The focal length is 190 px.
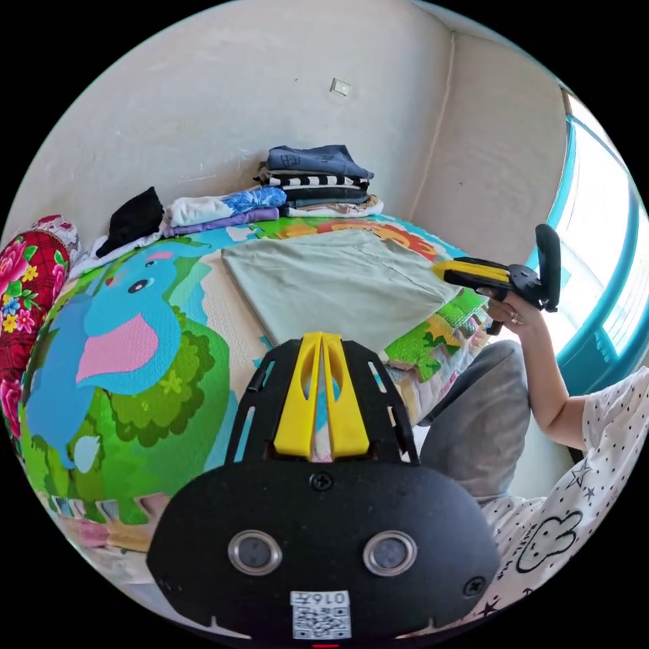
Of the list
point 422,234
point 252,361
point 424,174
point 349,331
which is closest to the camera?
point 252,361

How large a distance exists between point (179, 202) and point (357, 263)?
0.637m

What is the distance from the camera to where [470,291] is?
17.37 inches

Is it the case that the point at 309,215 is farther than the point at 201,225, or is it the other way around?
the point at 309,215

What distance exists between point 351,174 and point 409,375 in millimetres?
817

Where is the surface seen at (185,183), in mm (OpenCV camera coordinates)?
(-691, -719, 609)

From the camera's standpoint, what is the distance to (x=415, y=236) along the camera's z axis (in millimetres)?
714

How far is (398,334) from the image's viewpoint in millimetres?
289

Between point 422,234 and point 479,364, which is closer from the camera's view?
point 479,364

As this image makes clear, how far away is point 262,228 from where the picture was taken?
57.1 centimetres

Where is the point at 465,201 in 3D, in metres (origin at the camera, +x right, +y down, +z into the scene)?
(1.275, -1.177, 1.214)

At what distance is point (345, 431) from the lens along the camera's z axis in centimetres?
6.5

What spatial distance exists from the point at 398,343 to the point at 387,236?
0.526 meters

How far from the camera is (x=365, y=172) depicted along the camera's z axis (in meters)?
0.650

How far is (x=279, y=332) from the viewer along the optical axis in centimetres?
25.3

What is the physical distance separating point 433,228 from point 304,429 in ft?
7.075

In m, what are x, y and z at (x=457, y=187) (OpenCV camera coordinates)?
(1.222, -1.323, 1.211)

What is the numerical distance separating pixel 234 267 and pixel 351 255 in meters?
0.267

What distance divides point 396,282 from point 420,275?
0.108 metres

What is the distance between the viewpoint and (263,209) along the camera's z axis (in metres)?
0.598

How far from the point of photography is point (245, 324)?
0.270 m

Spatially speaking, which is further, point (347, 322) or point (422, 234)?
point (422, 234)

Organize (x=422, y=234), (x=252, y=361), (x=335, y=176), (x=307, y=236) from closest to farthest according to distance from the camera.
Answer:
(x=252, y=361), (x=307, y=236), (x=335, y=176), (x=422, y=234)
